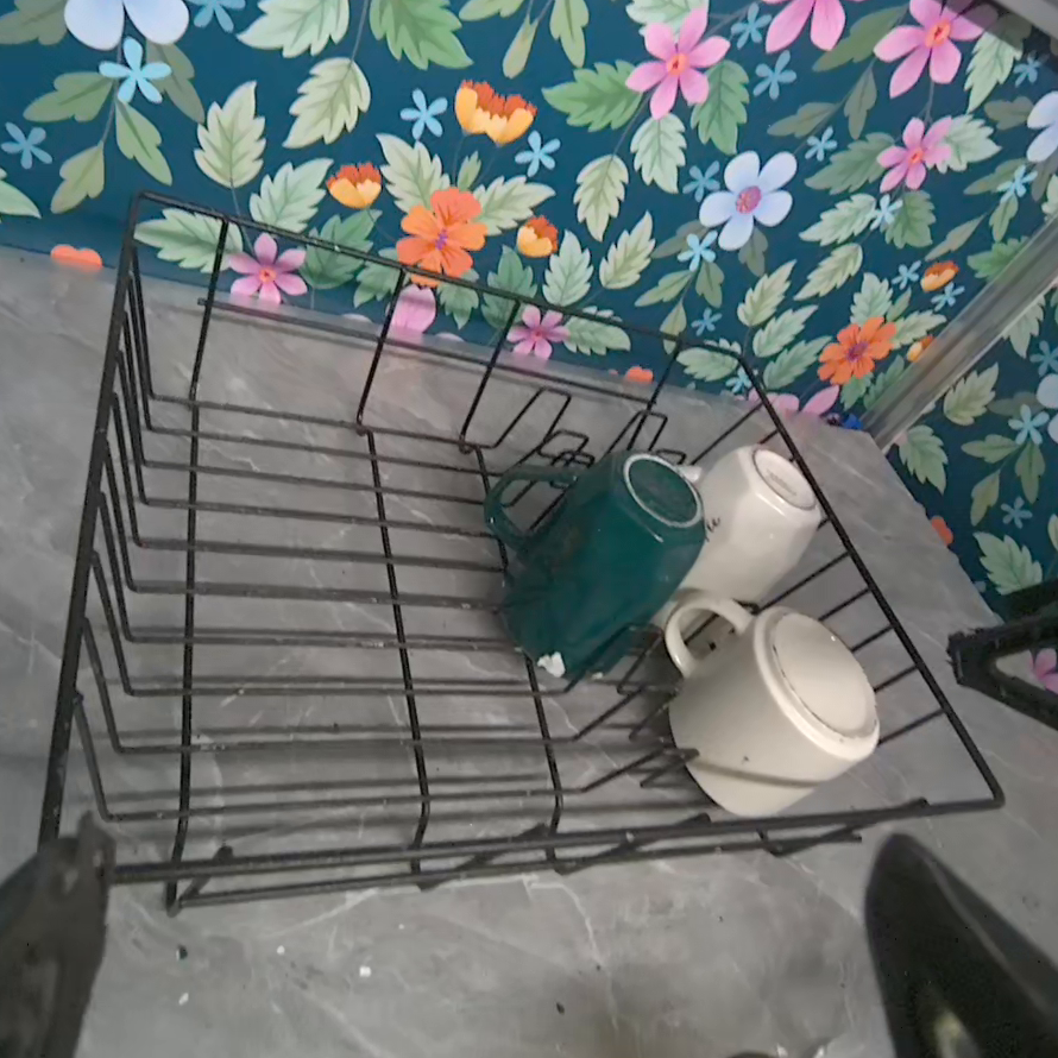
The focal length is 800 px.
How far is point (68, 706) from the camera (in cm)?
24.8
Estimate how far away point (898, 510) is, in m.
0.82
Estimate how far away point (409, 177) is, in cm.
59.7
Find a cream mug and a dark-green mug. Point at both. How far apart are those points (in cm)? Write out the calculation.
Cream mug: at (776, 699), depth ≈ 40.6 cm
Dark-green mug: at (593, 571), depth ≈ 41.7 cm
Difference across the image ≈ 11.0 cm
Depth difference = 41.7 − 40.6 = 1.1 cm
Total distance = √(difference across the image² + depth difference²) = √(11.0² + 1.1²) = 11.1 cm
